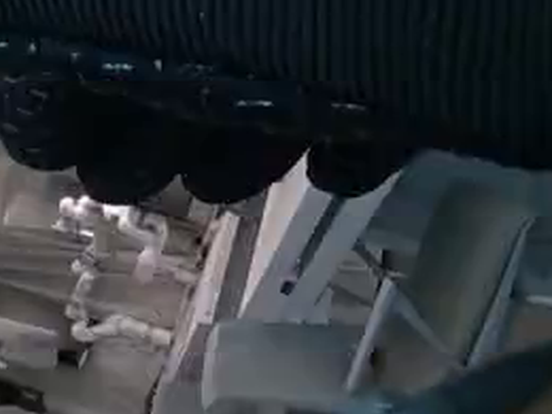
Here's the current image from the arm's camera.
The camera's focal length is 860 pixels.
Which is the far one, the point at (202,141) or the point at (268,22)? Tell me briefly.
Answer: The point at (202,141) is the farther one.
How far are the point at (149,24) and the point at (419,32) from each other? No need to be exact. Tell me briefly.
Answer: 26 mm
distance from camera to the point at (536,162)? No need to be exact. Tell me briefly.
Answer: Its depth is about 91 mm.
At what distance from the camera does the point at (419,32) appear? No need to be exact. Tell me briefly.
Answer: It's 84 mm away.
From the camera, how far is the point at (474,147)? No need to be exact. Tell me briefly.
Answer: It's about 90 mm away.
